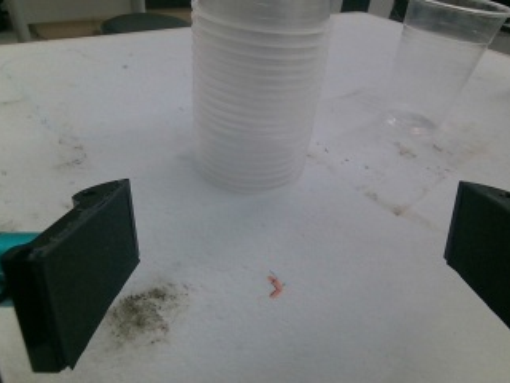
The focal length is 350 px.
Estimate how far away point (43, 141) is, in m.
0.211
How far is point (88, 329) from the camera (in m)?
0.074
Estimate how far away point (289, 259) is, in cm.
16.0
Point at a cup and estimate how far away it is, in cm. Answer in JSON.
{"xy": [450, 27], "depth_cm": 22.6}
